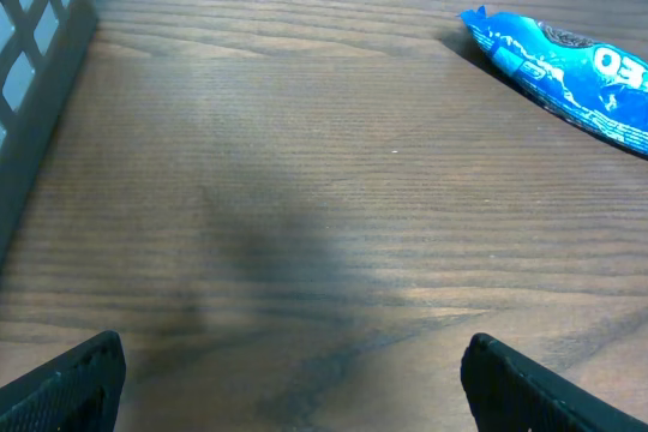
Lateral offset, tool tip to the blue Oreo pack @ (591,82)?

184 mm to the right

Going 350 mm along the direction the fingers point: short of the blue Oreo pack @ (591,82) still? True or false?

false

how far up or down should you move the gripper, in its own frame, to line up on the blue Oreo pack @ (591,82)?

42 mm up

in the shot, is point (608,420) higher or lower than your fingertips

lower

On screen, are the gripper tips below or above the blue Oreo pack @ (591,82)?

below

